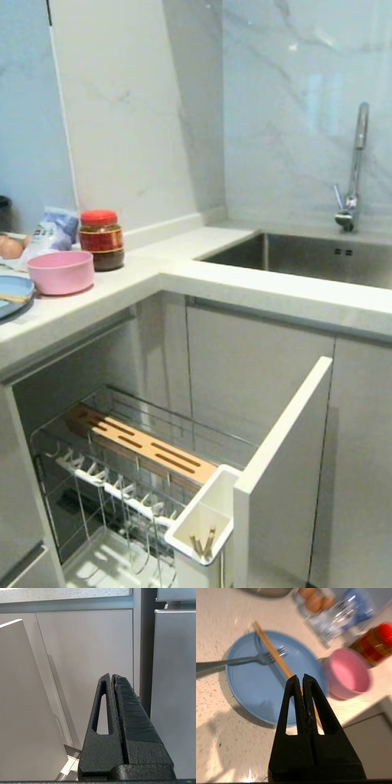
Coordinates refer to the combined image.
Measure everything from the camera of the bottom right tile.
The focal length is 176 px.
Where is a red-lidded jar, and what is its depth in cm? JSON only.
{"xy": [378, 642], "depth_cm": 41.2}
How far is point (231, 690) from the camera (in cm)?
27.6
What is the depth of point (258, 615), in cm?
42.2
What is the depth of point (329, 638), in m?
0.456
